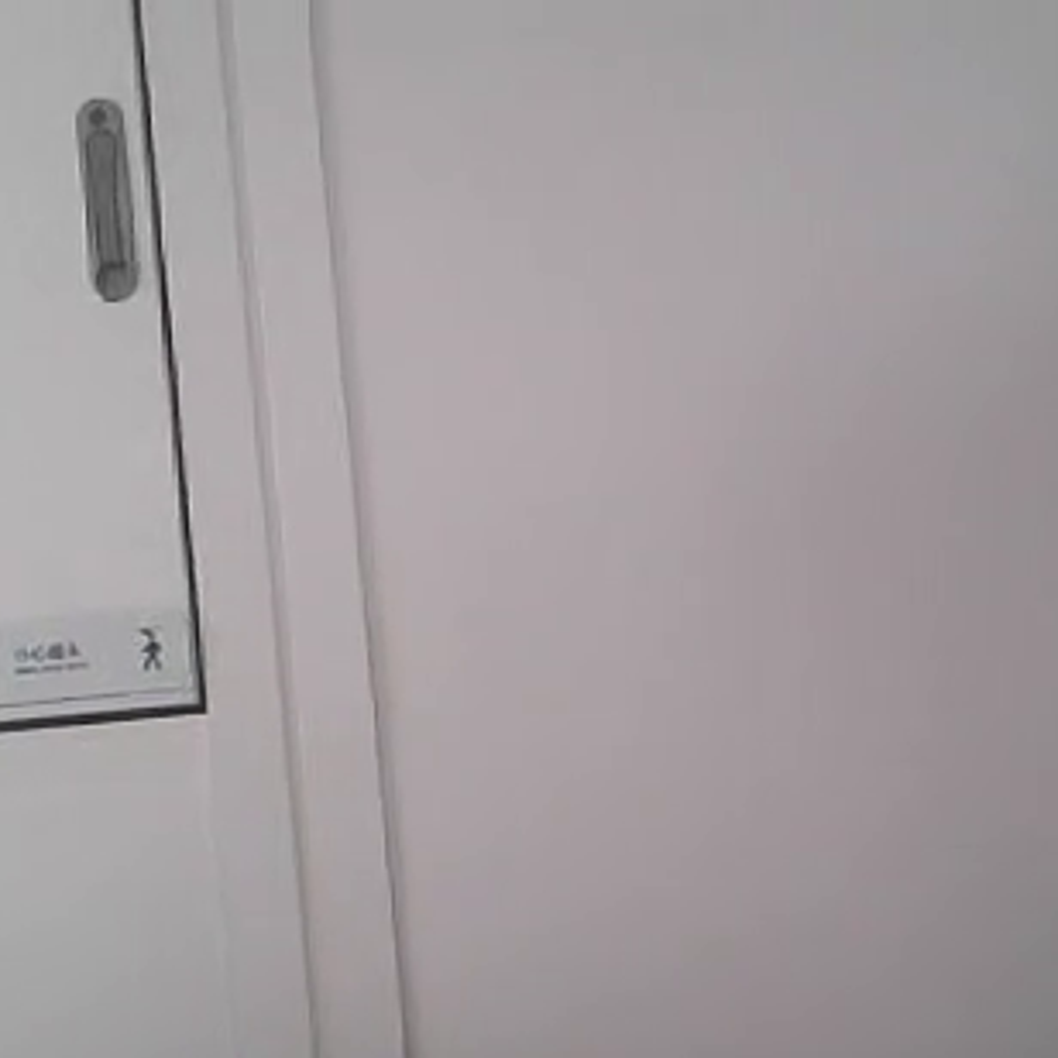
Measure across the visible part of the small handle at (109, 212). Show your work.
True span: about 12.0 cm
Opposite edges: (100, 101), (116, 299)
Span in pixels = sqrt((116 - 100)^2 + (299 - 101)^2) = 199 px
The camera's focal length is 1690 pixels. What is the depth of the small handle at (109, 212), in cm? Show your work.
Depth = focal length * true span / span in pixels = 1690 * 12.0 / 199 = 101.9 cm
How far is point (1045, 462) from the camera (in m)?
0.909
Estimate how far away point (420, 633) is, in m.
0.973
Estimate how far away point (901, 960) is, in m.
0.920
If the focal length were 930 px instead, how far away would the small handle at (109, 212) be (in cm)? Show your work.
Depth = focal length * true span / span in pixels = 930 * 12.0 / 199 = 56.1 cm
